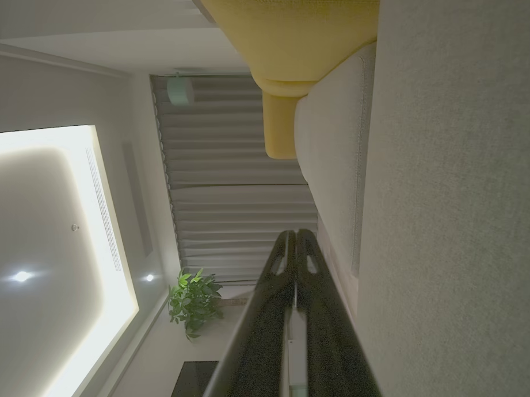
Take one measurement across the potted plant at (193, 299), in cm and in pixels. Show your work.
Real size ≈ 67.3 cm
Endpoints: (177, 279), (209, 319)
Size in the image = √((209 − 177)² + (319 − 279)²) = 51 px
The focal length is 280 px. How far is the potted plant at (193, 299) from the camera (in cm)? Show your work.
Depth = focal length × real size / size in the image = 280 × 67.3 / 51 = 369.5 cm
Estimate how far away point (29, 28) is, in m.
1.566
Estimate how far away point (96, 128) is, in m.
2.882
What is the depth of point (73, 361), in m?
2.525
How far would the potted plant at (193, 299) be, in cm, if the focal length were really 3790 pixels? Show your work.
Depth = focal length × real size / size in the image = 3790 × 67.3 / 51 = 5001.3 cm
